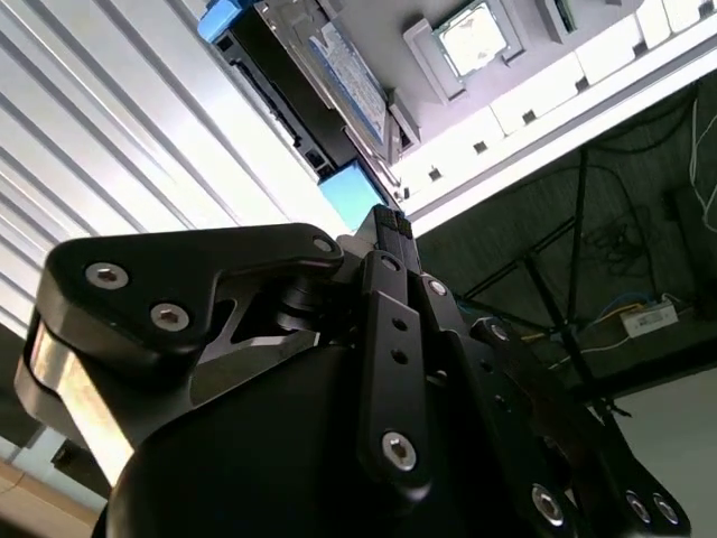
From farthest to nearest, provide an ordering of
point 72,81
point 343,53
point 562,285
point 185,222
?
point 562,285, point 185,222, point 72,81, point 343,53

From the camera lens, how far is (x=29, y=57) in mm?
318

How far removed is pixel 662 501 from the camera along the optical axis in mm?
86

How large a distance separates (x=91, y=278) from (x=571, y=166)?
1.30 m

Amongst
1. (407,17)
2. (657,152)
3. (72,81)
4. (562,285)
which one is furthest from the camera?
(562,285)

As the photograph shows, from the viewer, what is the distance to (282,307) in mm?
109

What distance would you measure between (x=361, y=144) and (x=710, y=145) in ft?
4.42

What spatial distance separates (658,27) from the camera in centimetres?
28.9

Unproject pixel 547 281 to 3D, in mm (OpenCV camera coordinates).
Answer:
(587, 46, 1363)

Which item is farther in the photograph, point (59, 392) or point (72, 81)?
point (72, 81)

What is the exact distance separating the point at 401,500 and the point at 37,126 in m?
0.41

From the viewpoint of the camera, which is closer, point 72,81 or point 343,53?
point 343,53

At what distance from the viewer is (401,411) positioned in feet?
0.24

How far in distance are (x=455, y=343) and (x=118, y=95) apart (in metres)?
0.34

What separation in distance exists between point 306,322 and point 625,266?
1480 mm

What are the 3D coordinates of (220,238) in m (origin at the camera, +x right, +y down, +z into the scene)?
(-0.030, -0.006, 0.097)

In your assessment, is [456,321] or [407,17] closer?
[456,321]

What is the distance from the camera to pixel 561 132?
0.33 m

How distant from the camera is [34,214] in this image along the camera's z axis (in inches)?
15.42

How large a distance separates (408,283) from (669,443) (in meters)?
1.57

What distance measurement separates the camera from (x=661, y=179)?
119.5 cm

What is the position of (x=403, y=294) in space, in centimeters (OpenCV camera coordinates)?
(1.2, 0.7, 11.6)

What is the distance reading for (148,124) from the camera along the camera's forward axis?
34.2 centimetres
